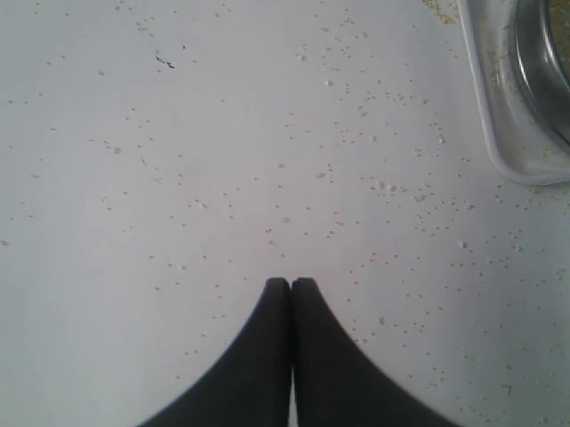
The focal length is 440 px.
Q: From the camera's point of view, is the spot at pixel column 109, row 358 more than 200 millimeters away?
A: Yes
Q: How far does the camera sit from the spot at pixel column 340, row 124? I need it in millimetres.
A: 310
Q: Find the depth of the spot at pixel column 482, row 334. I need it in millimetres.
A: 306
Q: Depth estimate for the spot at pixel column 453, row 414, please. I need it in millimetres.
A: 301
Q: distance from the spot at pixel column 453, row 414 to the spot at pixel column 109, row 358? I need it in millimetres.
A: 232
